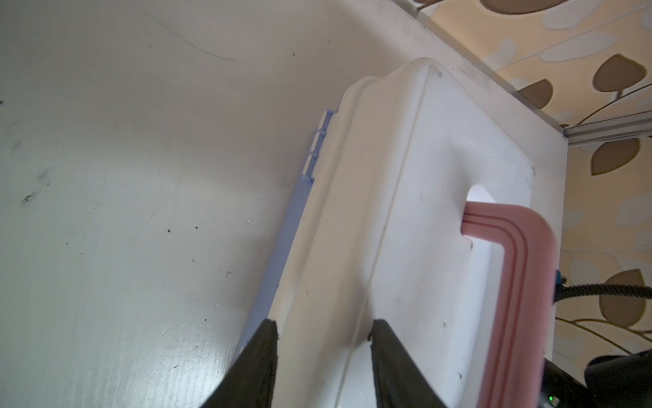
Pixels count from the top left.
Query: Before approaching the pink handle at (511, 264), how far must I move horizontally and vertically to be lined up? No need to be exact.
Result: 82 millimeters right and 21 millimeters up, then it's aligned.
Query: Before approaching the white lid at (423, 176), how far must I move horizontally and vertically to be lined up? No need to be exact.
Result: 50 millimeters right and 48 millimeters up, then it's aligned.
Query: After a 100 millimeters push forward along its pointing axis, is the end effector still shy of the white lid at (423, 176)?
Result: No.
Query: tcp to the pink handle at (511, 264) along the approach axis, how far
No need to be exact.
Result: Something like 15 millimeters.
